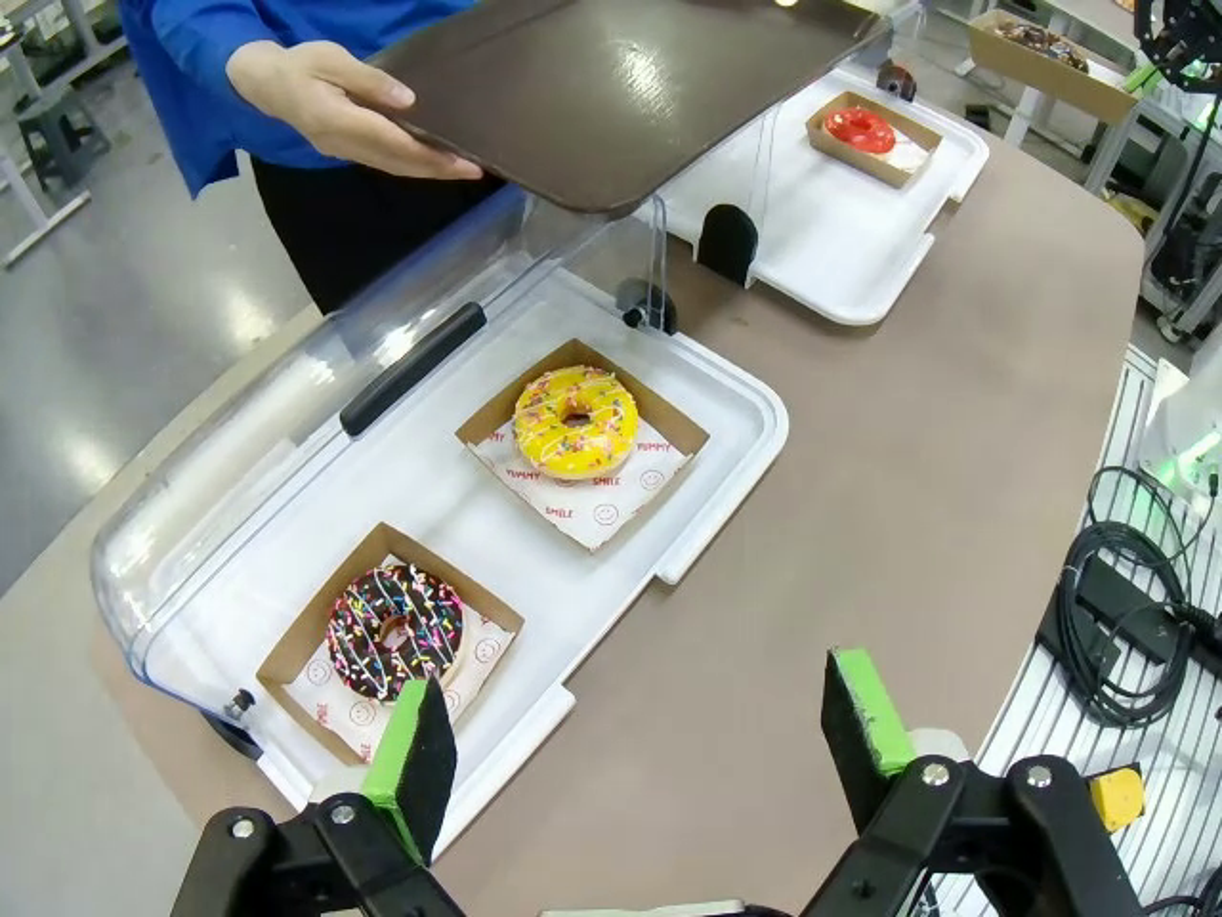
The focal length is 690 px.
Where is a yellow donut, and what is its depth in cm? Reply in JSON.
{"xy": [575, 415], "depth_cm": 51.7}
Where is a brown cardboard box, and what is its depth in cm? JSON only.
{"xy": [995, 52], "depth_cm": 40.7}
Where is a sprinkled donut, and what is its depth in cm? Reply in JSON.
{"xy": [396, 619], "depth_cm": 42.1}
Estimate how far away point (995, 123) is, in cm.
243.2
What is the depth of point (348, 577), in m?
0.449
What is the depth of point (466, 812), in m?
0.379
